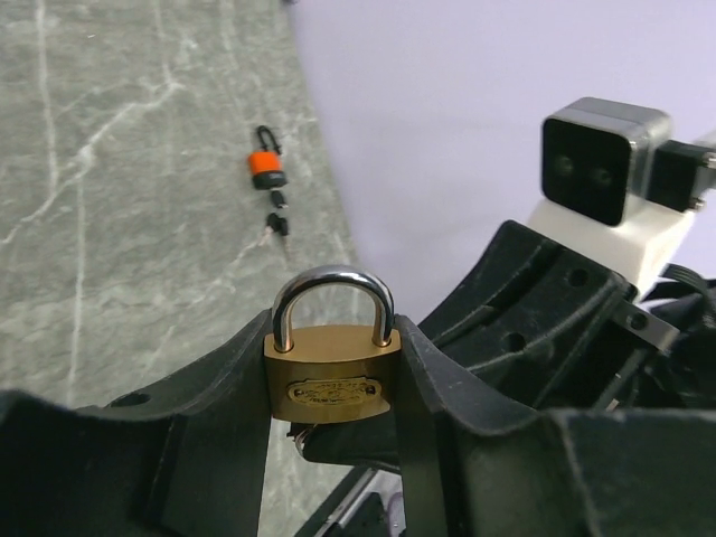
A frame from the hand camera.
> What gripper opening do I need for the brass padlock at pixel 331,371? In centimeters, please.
3.6 centimeters
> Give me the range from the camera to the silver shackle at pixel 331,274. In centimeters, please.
11.1 centimeters
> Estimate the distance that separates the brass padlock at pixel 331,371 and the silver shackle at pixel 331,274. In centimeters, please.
2.5 centimeters
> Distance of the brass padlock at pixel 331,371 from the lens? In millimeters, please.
112 millimeters
